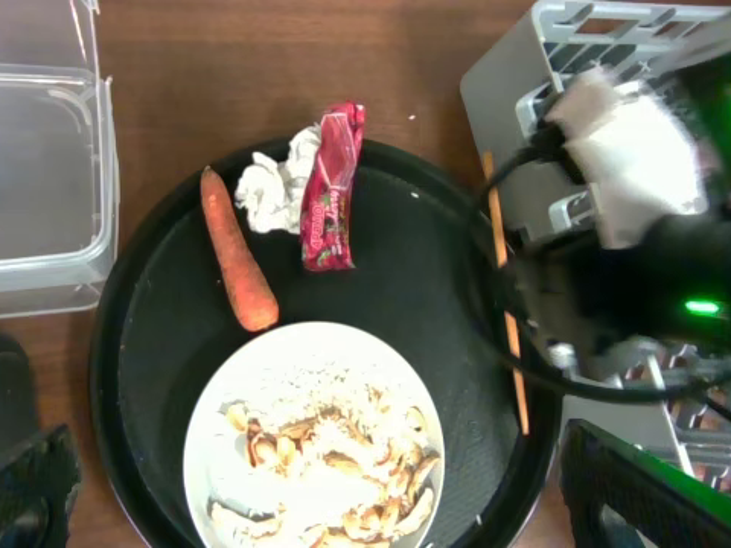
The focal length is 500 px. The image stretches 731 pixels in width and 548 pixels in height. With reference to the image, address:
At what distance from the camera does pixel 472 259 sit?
17.78 inches

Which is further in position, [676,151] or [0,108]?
[0,108]

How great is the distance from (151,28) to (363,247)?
0.262 m

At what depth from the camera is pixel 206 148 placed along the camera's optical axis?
396 millimetres

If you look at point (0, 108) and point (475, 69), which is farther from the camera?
point (475, 69)

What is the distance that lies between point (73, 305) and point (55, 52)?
207 mm

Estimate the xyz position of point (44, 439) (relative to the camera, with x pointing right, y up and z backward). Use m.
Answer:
(-0.056, -0.029, -0.081)

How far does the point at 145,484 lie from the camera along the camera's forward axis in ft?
1.039

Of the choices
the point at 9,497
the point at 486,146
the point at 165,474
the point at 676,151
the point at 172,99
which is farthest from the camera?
the point at 486,146

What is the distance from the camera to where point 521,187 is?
444mm

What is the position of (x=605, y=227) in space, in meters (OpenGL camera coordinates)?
(0.109, 0.021, -0.237)

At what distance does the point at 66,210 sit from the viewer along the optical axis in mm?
340

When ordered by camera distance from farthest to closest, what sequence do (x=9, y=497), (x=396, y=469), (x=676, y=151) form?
1. (x=396, y=469)
2. (x=676, y=151)
3. (x=9, y=497)

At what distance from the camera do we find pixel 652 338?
233mm

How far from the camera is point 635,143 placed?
0.753 ft

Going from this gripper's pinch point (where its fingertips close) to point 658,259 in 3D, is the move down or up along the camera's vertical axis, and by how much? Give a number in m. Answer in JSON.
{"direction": "up", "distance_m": 0.040}

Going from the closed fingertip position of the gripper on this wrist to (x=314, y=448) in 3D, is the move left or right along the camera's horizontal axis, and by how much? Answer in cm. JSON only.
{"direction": "left", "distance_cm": 2.7}

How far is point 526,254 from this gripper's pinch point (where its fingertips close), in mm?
196

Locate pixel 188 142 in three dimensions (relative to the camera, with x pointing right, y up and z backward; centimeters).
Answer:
(-14.5, 10.8, -39.3)

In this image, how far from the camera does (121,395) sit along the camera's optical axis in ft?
1.068

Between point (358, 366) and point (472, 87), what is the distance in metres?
0.295

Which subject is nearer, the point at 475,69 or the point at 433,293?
the point at 433,293

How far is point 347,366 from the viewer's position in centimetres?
37.7

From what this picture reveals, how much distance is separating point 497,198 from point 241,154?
0.224m

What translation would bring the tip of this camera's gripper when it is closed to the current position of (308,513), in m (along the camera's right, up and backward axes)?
(-0.031, -0.133, -0.246)

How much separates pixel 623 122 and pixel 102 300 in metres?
0.318

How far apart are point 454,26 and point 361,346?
14.17 inches
